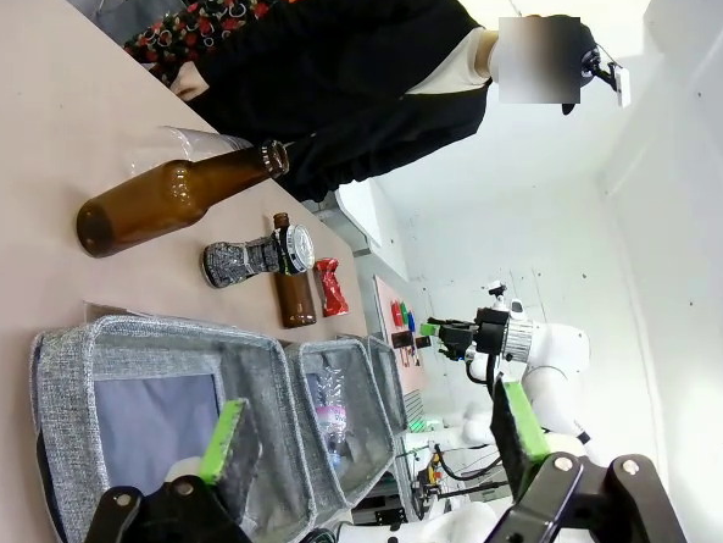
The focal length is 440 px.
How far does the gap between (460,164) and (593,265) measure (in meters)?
1.475

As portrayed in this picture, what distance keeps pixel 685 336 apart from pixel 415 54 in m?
2.794

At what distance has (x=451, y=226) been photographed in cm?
386.4

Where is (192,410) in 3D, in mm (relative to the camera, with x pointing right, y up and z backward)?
(-174, -142, -415)

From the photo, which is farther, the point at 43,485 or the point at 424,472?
the point at 424,472

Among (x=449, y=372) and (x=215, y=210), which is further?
(x=449, y=372)

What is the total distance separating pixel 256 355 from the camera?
48.3 cm

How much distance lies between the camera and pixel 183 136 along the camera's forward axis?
1.715 feet

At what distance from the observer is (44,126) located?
0.965ft

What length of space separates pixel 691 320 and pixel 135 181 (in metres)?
3.127

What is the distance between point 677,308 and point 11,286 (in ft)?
10.965

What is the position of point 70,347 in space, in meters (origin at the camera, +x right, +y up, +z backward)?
(-0.180, -0.046, -0.229)

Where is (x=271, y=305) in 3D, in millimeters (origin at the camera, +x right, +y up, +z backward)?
(-141, -53, -679)

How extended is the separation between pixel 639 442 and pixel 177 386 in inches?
151.81

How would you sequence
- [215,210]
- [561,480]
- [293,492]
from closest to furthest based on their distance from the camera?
[561,480], [293,492], [215,210]

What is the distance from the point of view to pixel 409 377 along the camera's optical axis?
94.38 inches

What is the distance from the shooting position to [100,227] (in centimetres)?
32.1

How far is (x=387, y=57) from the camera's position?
2.669 ft

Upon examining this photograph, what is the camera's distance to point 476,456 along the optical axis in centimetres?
229.9

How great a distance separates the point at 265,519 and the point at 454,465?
86.32 inches

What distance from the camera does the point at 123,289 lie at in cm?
36.9

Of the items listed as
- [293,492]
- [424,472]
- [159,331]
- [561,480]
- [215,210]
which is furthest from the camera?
[424,472]

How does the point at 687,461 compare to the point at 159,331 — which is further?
the point at 687,461
